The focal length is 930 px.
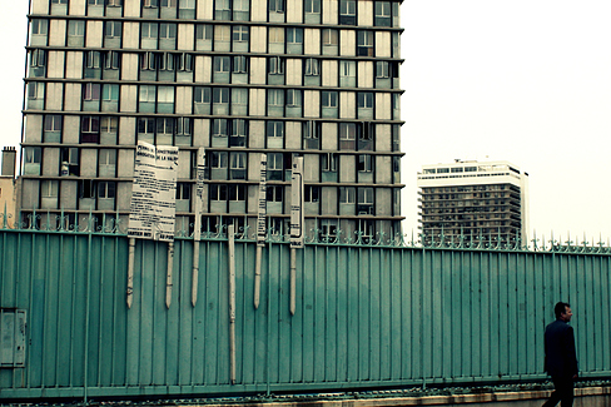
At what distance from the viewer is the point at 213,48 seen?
76.9m

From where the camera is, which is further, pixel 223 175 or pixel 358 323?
pixel 223 175

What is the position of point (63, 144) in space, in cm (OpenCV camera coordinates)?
(-1921, -470, 7355)

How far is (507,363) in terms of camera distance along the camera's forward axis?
12675 millimetres

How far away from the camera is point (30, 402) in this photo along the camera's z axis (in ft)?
33.3

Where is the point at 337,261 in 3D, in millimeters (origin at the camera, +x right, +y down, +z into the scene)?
(401, 717, 11709)

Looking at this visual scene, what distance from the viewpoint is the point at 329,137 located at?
253 ft

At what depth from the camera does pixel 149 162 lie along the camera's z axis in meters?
10.6

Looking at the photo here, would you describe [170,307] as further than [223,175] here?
No

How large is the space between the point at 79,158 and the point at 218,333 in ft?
214

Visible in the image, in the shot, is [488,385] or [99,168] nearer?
[488,385]

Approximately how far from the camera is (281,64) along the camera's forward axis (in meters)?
77.7

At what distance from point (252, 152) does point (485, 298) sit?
2533 inches

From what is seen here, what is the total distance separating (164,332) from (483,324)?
14.4 feet

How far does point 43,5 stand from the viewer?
74.2m

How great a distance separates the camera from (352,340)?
11.7 m

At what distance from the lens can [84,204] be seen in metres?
73.5

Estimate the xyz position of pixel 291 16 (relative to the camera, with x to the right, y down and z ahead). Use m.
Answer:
(-1.24, -15.90, 77.97)

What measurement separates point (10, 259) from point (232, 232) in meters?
2.47

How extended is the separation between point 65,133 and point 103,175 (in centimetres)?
455

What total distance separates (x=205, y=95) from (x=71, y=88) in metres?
10.8
